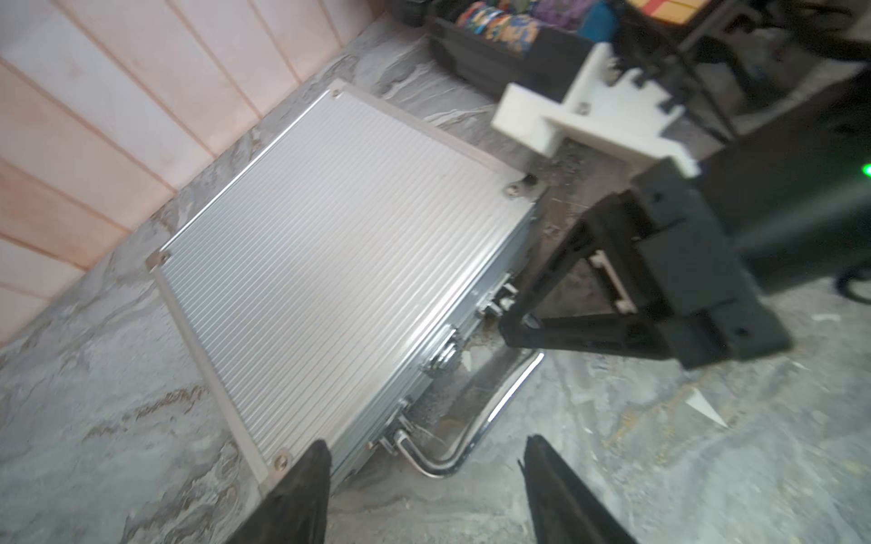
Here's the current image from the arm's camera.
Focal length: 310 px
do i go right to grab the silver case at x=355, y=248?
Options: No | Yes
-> No
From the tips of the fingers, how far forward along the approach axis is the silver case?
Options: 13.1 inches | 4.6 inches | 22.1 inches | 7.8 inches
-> 4.6 inches
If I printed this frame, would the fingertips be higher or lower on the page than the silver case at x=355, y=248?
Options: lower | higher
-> lower
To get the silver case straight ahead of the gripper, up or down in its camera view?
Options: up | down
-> up
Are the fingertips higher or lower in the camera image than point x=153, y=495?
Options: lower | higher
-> higher
